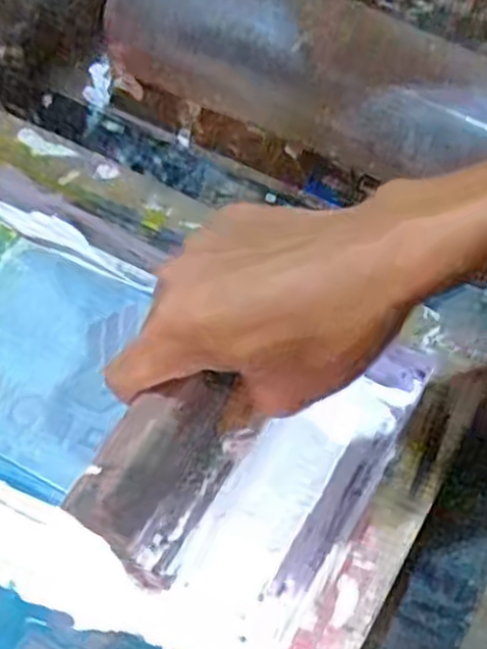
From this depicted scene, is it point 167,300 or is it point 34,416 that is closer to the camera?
point 167,300

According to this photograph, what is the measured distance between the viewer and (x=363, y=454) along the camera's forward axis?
427 millimetres

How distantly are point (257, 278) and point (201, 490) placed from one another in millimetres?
111

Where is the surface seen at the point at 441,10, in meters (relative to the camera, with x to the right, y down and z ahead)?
(0.140, -0.220, 0.565)

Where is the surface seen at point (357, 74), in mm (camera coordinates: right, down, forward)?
(66, -143, 463)

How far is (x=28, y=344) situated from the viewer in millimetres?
472

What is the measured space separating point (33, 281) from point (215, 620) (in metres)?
0.23

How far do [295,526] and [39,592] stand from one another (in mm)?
138

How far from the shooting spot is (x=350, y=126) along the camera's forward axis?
0.48m

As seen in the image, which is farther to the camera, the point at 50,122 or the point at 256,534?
the point at 50,122

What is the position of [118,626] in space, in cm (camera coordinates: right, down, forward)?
(-6.3, 15.4, 40.1)

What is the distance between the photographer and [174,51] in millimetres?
507

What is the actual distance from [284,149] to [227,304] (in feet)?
0.80

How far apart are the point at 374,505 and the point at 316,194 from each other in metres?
0.22

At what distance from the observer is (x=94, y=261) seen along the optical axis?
492 mm

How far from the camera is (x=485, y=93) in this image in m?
0.45

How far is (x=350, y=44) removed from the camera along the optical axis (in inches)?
18.57

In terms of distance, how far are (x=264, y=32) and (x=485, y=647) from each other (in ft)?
1.20

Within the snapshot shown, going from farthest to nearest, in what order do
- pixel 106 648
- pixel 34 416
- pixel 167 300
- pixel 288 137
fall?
pixel 288 137, pixel 34 416, pixel 106 648, pixel 167 300

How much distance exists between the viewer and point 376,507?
38.3 cm

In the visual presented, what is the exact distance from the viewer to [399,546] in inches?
14.60

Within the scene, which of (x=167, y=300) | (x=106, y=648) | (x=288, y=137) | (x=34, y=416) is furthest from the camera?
(x=288, y=137)
